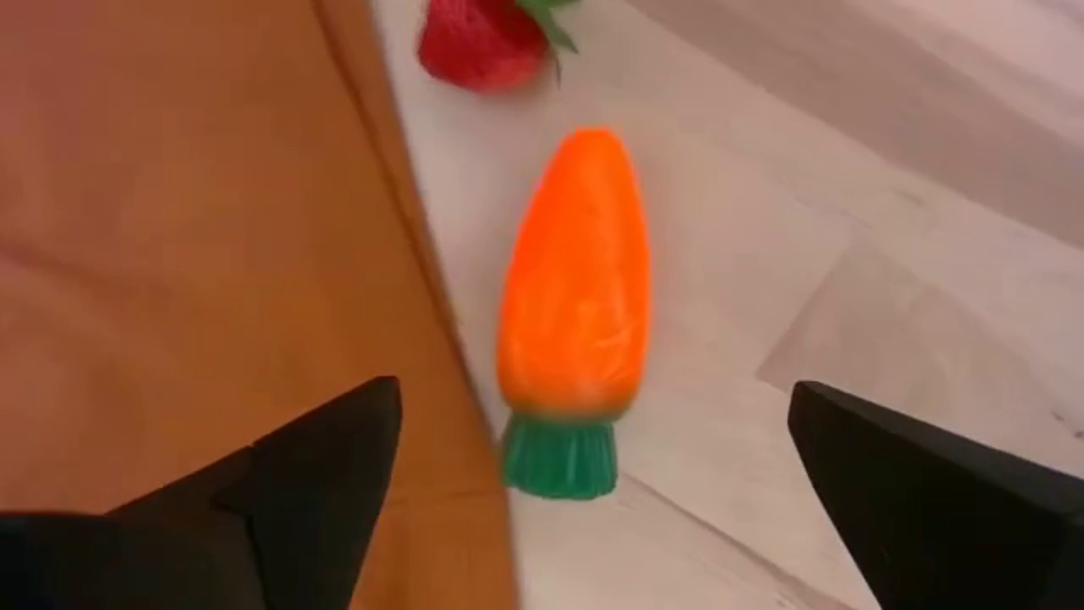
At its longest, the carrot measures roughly 9 centimetres.
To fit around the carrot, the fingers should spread 4 centimetres.
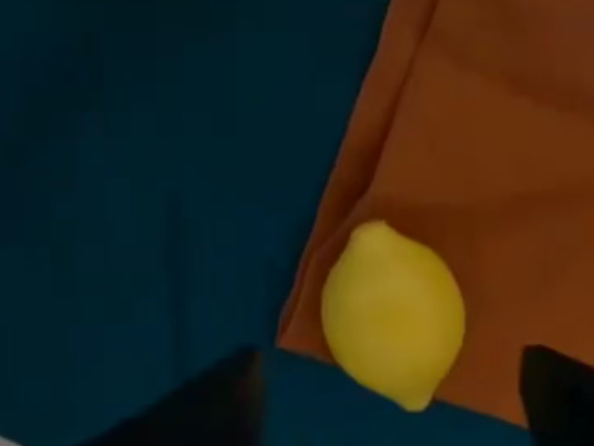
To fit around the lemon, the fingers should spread 5 centimetres.
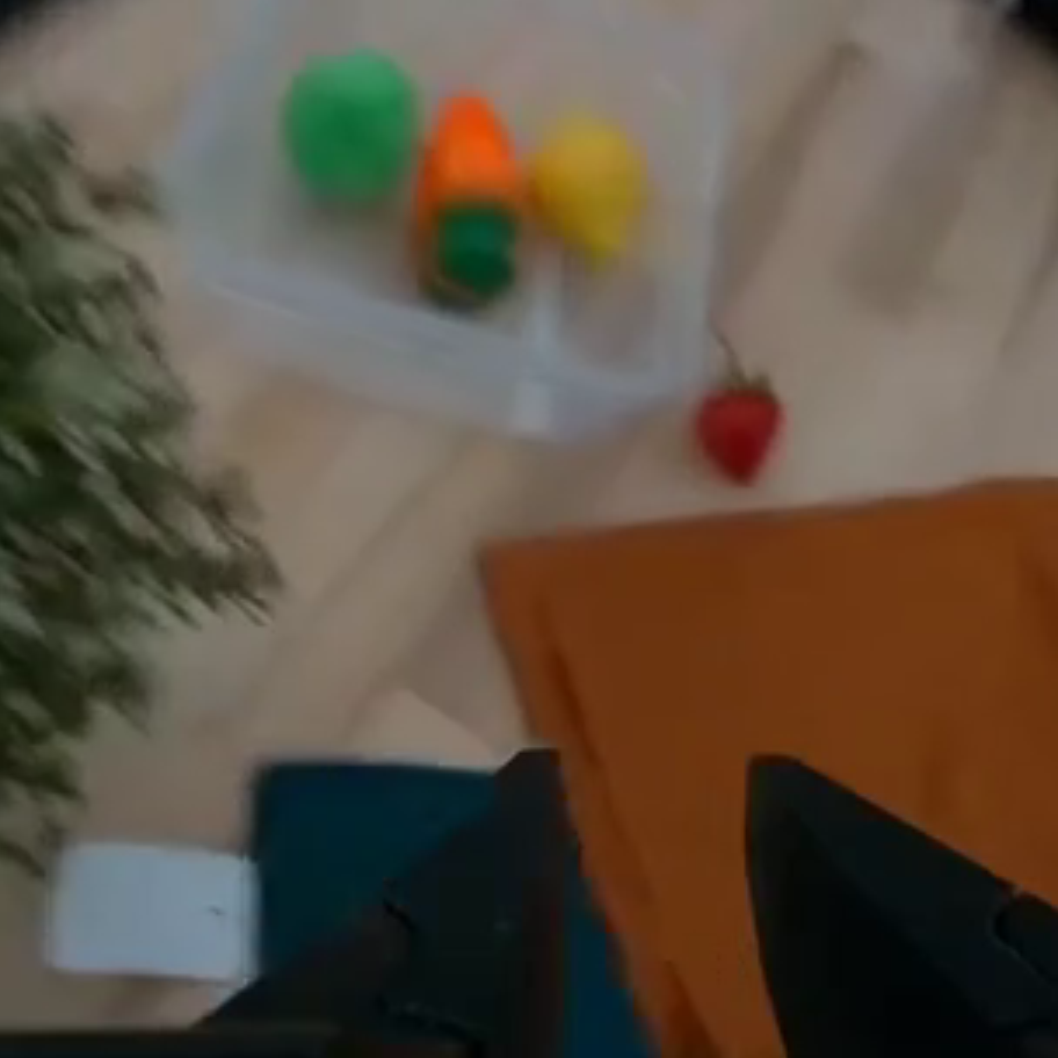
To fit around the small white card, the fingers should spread 4 centimetres.
